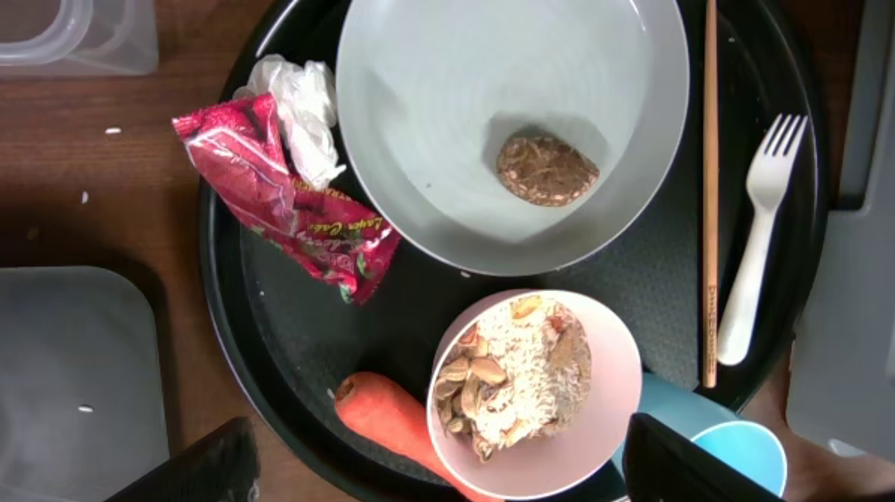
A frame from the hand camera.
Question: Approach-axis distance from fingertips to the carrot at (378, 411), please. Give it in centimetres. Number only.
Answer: 12

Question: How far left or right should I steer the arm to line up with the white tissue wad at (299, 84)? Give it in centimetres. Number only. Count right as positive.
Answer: -6

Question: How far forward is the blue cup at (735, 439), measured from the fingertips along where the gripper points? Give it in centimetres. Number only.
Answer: 13

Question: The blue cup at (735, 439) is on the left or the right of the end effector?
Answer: right

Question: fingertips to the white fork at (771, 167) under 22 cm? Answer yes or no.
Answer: no

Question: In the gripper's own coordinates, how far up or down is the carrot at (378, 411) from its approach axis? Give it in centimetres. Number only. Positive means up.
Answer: -11

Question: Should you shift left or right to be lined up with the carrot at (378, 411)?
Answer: left

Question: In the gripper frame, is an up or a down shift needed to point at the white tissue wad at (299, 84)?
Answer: up

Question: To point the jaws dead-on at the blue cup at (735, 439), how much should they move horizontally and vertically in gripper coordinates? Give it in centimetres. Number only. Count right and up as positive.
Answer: (16, -13)

